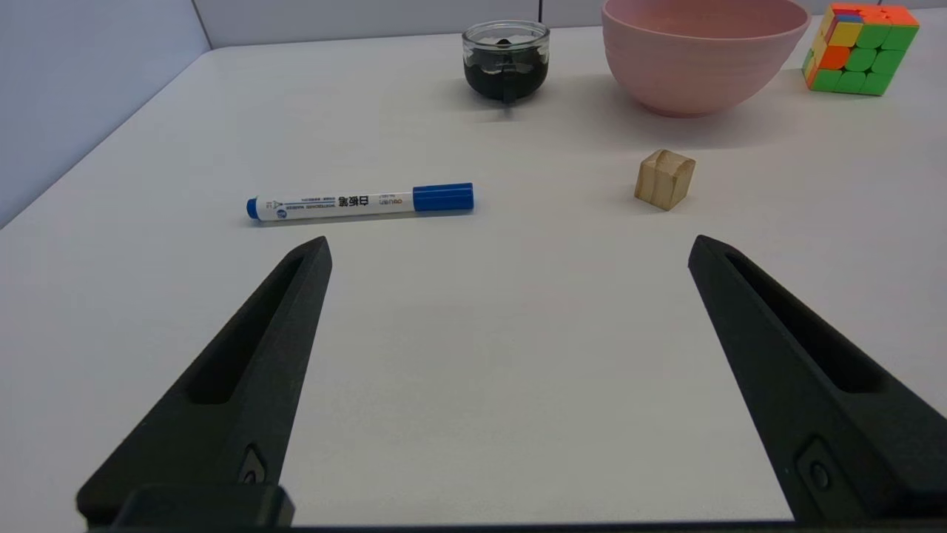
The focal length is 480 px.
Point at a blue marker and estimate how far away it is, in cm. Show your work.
Pixel: (432, 197)
Opposite edges: (247, 209), (472, 196)
Apparent size = sqrt((472 - 247)**2 + (209 - 196)**2) = 225 px
True size ~ 14.3 cm
Distance from the camera = focal length * true size / apparent size = 480 * 14.3 / 225 = 30.5 cm
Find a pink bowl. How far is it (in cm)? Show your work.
Pixel: (695, 50)
Opposite edges: (607, 58), (786, 58)
Apparent size = 786 - 607 = 179 px
True size ~ 12.6 cm
Distance from the camera = focal length * true size / apparent size = 480 * 12.6 / 179 = 33.8 cm
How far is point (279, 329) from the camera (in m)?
0.09
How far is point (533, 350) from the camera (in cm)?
22.2
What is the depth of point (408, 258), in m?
0.28
